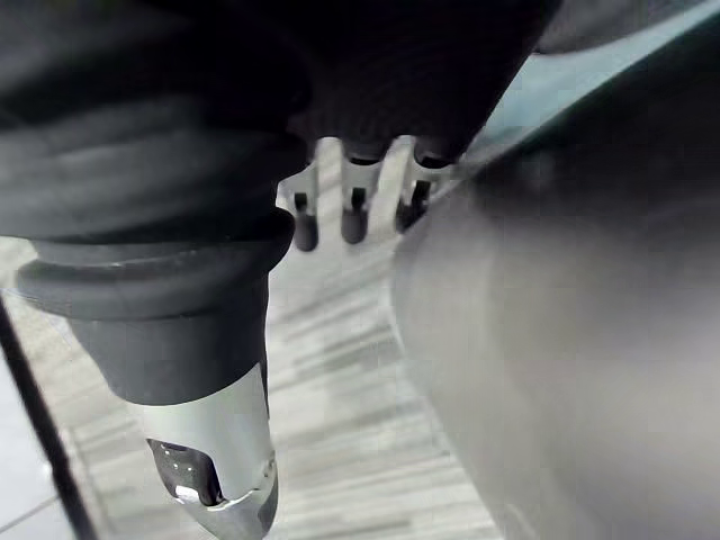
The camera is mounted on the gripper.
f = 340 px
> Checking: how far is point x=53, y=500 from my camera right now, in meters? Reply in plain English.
Point x=53, y=500 sits about 0.840 m away.
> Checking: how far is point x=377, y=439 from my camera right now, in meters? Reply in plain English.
Point x=377, y=439 sits about 0.681 m away.
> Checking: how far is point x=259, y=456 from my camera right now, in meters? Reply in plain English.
Point x=259, y=456 sits about 0.070 m away.
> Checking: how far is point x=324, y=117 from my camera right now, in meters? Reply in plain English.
Point x=324, y=117 sits about 0.062 m away.
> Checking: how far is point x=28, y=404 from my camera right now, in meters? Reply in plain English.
Point x=28, y=404 sits about 0.868 m away.
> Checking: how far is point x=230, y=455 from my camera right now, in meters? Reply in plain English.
Point x=230, y=455 sits about 0.064 m away.
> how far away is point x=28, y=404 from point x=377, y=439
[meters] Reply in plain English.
0.906 m or so.
